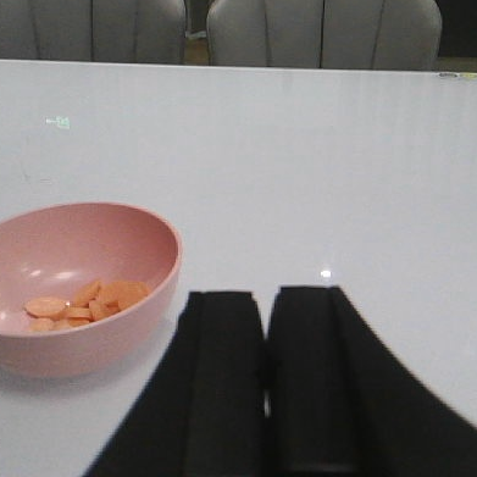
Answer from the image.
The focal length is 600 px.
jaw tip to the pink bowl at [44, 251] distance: 12.6 inches
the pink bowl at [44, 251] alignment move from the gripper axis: left 5.6 inches / down 4.8 inches
